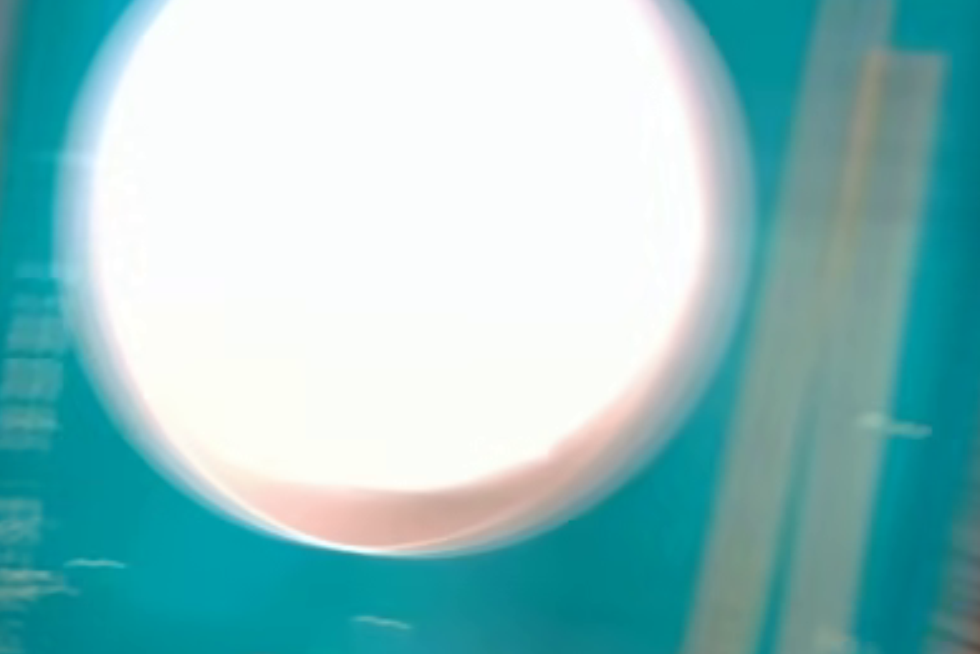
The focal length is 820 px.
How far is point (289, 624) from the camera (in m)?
0.257
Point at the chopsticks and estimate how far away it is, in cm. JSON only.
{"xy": [822, 362], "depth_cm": 22.3}
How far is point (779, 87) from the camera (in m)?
0.222
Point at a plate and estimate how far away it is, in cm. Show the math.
Location: (395, 258)
Edges: (74, 255), (731, 255)
Size in the image = 731 - 74 = 657 px
Real size ≈ 20.3 cm
Depth = focal length * real size / size in the image = 820 * 20.3 / 657 = 25.3 cm
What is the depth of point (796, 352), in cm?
22.5
